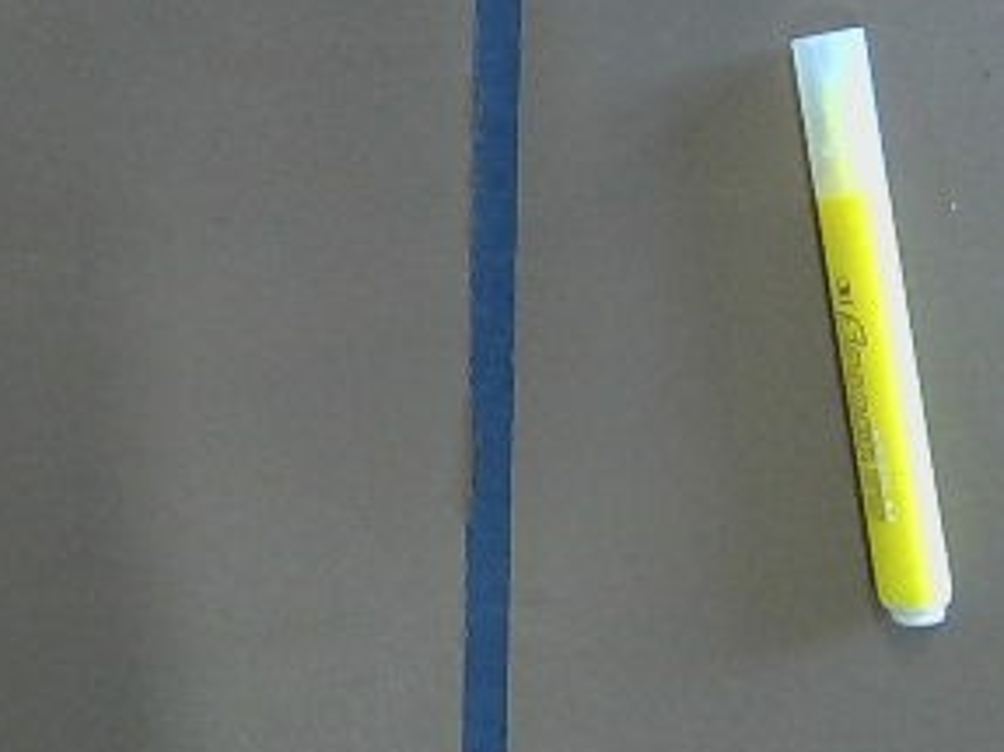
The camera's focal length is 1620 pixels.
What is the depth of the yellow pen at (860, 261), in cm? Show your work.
True size ≈ 13.4 cm
Edge pixels: (825, 32), (918, 627)
Size in pixels = sqrt((918 - 825)^2 + (627 - 32)^2) = 602 px
Distance from the camera = focal length * true size / size in pixels = 1620 * 13.4 / 602 = 36.1 cm
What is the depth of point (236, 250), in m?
0.37
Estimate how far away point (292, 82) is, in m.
0.36
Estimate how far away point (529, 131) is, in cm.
36.3
